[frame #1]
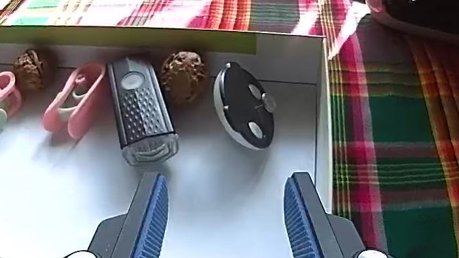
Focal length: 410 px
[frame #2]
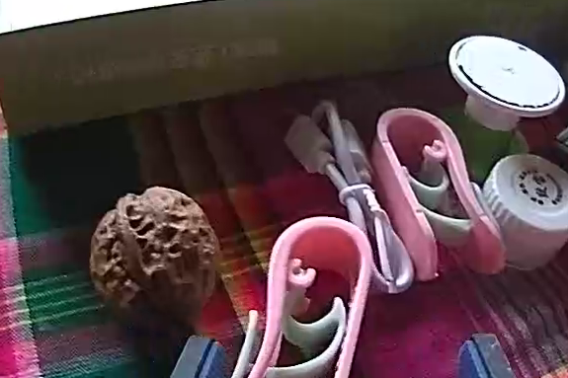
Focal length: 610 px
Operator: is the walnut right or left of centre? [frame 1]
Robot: Left
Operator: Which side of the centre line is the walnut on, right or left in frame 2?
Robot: Left
